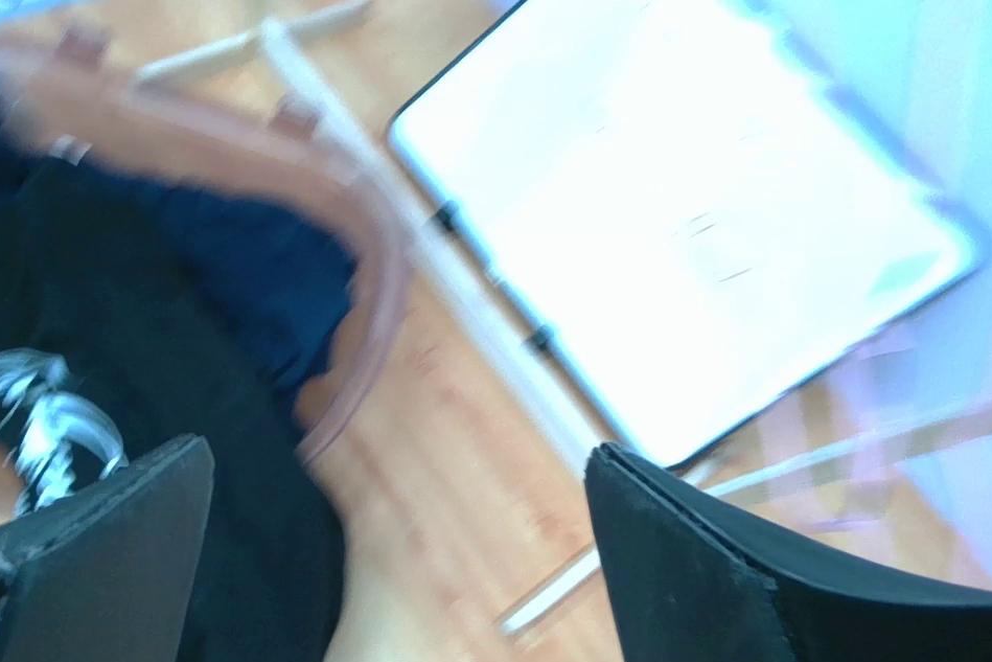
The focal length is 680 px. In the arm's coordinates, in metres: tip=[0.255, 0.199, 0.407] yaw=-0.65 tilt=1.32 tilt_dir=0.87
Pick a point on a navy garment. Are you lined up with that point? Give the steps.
Navy garment: pixel (270, 265)
Going straight down, the gripper lands at: (307, 599)
Offset right in the image ≈ -0.044 m
Offset up in the image ≈ 0.274 m
Image right, in the arm's axes = (cos(yaw), sin(yaw)) = (cos(-0.65), sin(-0.65)) = (0.796, -0.605)
Image up, in the arm's axes = (-sin(yaw), cos(yaw)) = (0.605, 0.796)
Move = offset right × image right + offset up × image up = -0.044 × (0.796, -0.605) + 0.274 × (0.605, 0.796) = (0.131, 0.245) m
New position = tip + move = (0.255, 0.199) + (0.131, 0.245) = (0.386, 0.444) m
Distance to move = √(0.131² + 0.245²) = 0.278 m
Lined up (within 0.02 m)? 0.278 ≥ 0.02, so no
